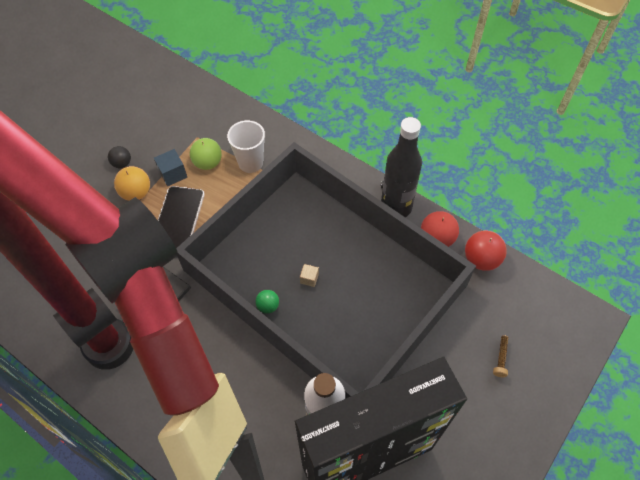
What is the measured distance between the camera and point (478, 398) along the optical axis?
99.7cm

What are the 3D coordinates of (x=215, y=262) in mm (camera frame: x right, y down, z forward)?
(-186, 40, 1119)

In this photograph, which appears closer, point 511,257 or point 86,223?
point 86,223

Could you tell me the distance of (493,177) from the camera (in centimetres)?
218.2

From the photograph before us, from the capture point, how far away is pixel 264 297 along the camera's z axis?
1.041 meters

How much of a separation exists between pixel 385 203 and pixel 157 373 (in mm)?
697

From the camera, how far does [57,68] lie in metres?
1.363

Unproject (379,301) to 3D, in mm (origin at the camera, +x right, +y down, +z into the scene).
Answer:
(102, 106, 1079)

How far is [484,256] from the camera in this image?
106.2 cm

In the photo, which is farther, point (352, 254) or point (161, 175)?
point (161, 175)

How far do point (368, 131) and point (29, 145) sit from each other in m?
1.892

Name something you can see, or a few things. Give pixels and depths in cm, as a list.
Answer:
- cup (247, 139): 120.9 cm
- bolt (502, 359): 101.2 cm

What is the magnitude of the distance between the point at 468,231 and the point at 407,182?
0.172 meters

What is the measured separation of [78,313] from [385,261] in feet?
1.701

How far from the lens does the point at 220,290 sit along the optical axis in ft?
3.365

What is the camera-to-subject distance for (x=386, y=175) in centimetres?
107.9

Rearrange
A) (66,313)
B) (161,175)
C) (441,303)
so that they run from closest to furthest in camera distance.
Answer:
(66,313), (441,303), (161,175)

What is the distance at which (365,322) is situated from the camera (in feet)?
3.477
